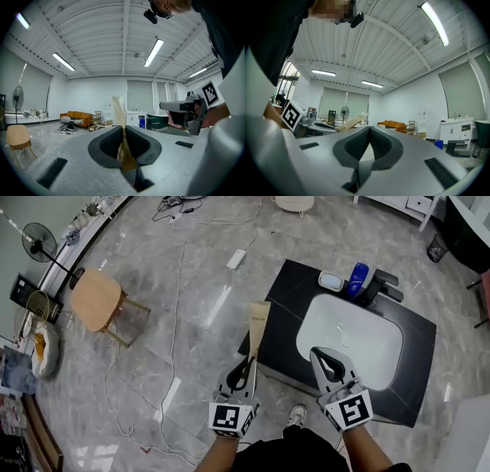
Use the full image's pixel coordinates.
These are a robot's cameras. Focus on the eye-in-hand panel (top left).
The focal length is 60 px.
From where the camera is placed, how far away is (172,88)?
335.5cm

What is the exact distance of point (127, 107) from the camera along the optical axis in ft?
9.89

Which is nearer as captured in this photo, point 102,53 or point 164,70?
point 102,53

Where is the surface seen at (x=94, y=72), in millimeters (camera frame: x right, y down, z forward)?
(-1604, -1467, 3003)

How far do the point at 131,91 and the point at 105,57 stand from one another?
2099 mm

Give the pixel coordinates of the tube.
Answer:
[119,109]

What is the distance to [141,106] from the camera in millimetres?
3085

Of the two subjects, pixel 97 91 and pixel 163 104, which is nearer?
pixel 163 104

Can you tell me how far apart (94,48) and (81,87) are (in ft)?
8.00

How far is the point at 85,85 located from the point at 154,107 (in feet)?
13.98

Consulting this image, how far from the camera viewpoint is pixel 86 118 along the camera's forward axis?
2205mm

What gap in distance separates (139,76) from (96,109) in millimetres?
3141

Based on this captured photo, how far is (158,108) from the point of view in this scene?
303.2 cm

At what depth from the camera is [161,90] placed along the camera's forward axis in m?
3.28

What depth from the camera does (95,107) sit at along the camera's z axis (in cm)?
292.2

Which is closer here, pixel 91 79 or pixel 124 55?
pixel 124 55

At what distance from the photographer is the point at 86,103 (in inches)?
115.44

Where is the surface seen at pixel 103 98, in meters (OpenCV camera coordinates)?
(-1.016, 0.082, 3.013)
